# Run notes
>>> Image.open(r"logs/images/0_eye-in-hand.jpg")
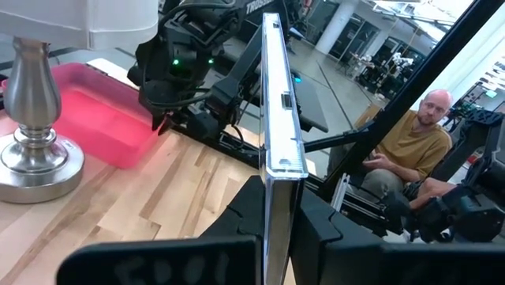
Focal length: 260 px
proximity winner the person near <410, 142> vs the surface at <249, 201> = surface at <249, 201>
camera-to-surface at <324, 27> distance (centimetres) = 524.9
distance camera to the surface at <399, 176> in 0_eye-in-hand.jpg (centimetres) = 174.3
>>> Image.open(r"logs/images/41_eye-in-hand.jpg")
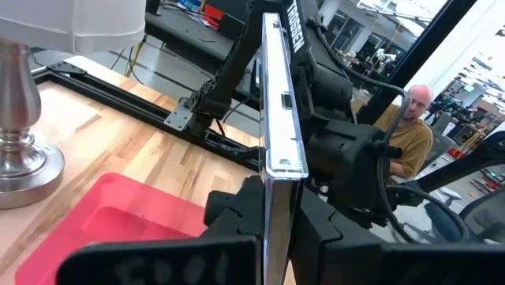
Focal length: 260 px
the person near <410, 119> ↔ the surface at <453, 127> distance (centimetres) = 378.6
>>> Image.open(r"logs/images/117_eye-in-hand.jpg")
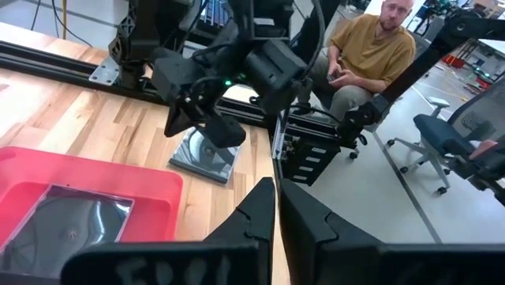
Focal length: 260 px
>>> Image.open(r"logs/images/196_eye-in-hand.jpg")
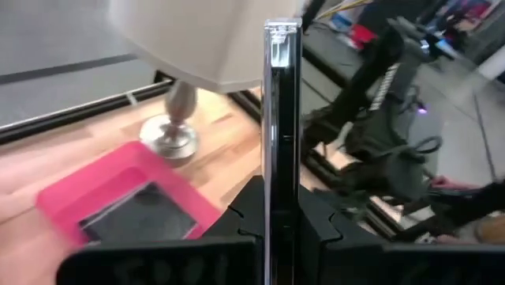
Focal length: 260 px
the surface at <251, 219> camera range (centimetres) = 6.9
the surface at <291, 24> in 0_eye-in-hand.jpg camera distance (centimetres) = 58.0
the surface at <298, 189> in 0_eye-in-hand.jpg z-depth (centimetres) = 7.0
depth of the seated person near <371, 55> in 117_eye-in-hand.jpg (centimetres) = 170.5
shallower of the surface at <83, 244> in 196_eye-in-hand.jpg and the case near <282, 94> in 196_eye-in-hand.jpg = case near <282, 94> in 196_eye-in-hand.jpg
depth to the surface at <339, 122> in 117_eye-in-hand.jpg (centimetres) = 77.6
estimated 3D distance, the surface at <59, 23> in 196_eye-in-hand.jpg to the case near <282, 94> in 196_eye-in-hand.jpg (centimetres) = 254.7
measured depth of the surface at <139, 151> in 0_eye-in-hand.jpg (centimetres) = 49.7
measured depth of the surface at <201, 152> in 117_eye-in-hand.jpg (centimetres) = 54.7
